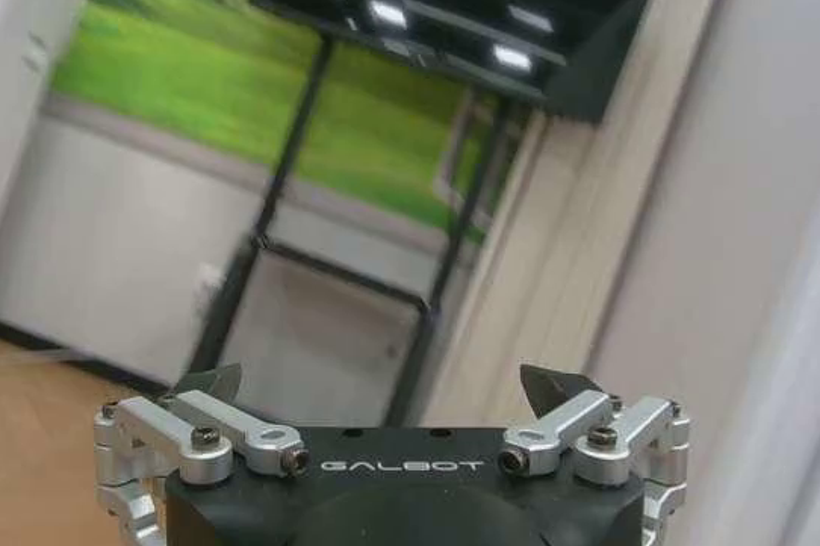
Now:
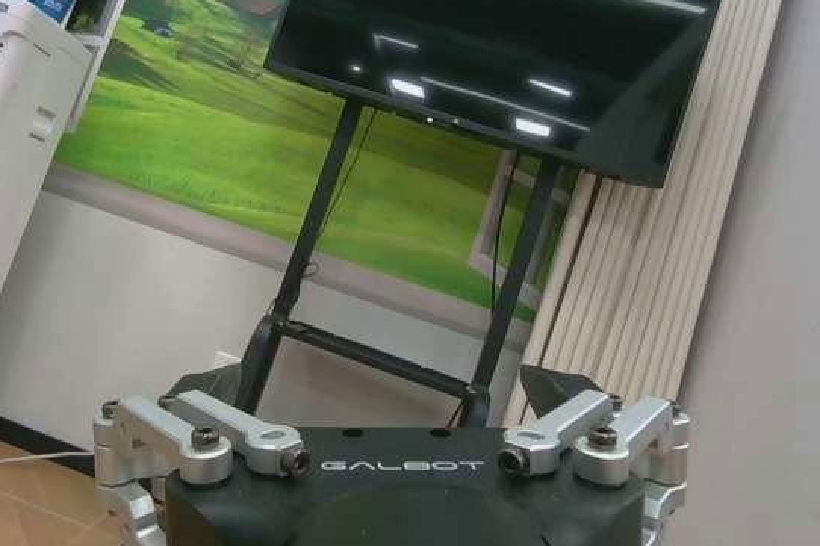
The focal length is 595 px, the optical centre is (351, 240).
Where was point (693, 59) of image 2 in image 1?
[638, 10]
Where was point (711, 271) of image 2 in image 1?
[643, 203]
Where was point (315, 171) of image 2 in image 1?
[290, 100]
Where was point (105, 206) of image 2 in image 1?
[93, 130]
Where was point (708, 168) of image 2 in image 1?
[647, 110]
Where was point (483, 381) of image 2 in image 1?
[435, 295]
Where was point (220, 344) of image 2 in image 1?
[202, 257]
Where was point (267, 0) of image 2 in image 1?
out of view
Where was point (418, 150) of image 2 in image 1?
[387, 85]
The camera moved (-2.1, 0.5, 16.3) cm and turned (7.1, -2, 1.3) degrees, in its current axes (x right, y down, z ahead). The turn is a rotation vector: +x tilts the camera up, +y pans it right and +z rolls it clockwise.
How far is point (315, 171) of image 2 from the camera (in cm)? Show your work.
Match in image 1: (290, 100)
Lens distortion: small
Corrected for the turn = (290, 100) rotated by (-7.1, 2, -1.3) degrees = (310, 177)
Parallax in y = 177 - 171 = 6 px, too small to triangulate
Estimated depth ≈ 164.2 cm
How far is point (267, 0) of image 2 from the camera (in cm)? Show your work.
Match in image 1: out of view, so can't triangulate
Estimated depth ≈ 169.4 cm
